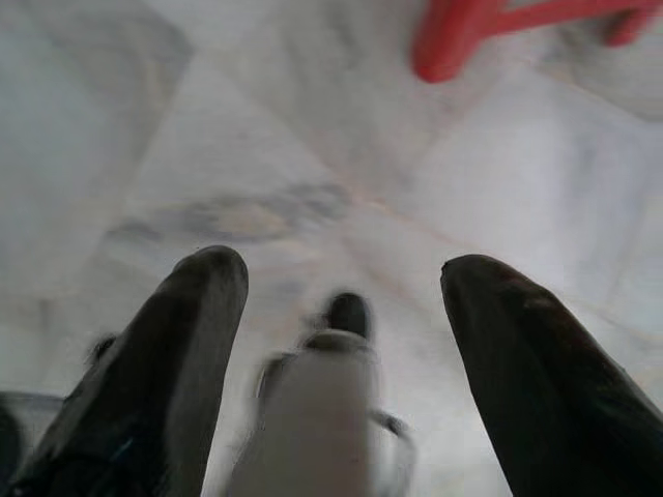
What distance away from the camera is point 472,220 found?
0.633 metres

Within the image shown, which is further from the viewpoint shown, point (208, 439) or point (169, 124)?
point (169, 124)

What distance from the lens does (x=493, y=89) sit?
0.630 metres

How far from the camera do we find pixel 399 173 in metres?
0.635

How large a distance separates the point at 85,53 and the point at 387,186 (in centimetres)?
63.1

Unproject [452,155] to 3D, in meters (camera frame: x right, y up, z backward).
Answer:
(0.185, 0.138, -0.633)

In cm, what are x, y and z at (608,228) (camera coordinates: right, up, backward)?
(42.3, 2.8, -63.0)

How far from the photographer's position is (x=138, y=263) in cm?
65.4

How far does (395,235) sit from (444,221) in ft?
0.258

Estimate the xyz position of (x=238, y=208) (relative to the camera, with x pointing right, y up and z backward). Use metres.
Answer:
(-0.140, 0.058, -0.643)

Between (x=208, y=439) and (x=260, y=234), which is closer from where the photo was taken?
(x=208, y=439)

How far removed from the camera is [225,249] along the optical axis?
0.099 meters

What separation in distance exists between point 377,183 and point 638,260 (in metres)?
0.413

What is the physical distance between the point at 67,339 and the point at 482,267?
2.417 ft

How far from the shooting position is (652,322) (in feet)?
2.073

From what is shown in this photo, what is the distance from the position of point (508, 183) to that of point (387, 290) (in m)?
0.244

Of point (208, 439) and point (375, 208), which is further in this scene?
point (375, 208)

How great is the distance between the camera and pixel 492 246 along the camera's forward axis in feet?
2.078

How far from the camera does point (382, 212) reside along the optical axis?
63.7 centimetres

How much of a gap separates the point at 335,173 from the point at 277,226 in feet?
0.393

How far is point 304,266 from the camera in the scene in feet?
2.104
